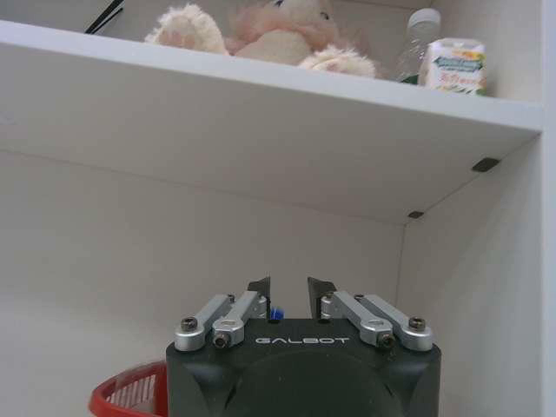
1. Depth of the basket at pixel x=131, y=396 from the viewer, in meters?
Roughly 0.311 meters.
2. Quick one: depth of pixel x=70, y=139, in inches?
It's 14.5 inches away.
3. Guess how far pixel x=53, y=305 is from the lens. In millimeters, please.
415 millimeters, roughly.
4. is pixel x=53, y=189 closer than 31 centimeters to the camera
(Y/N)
N.
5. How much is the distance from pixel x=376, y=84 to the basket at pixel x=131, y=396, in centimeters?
It's about 33.2 centimeters.
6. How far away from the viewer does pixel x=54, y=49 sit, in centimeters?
Pixel x=54, y=49 sits about 21.8 centimeters away.
